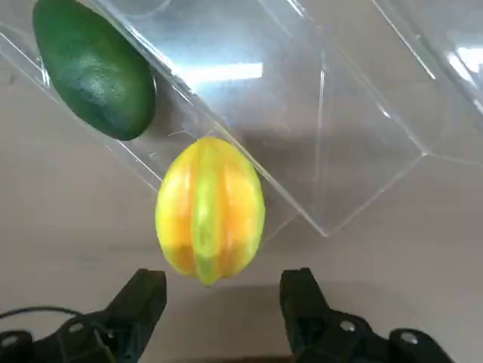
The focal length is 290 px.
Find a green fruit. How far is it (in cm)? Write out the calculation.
Location: (93, 68)
Endpoints: (59, 95), (121, 36)
Size in pixels = √((121 - 59)² + (95 - 36)²) = 86 px
Real size ≈ 5.3 cm
Distance from the camera = focal length × real size / size in pixels = 290 × 5.3 / 86 = 17.9 cm
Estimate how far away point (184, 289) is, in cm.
30.3
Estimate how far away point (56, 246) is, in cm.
29.1
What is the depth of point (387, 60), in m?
0.244
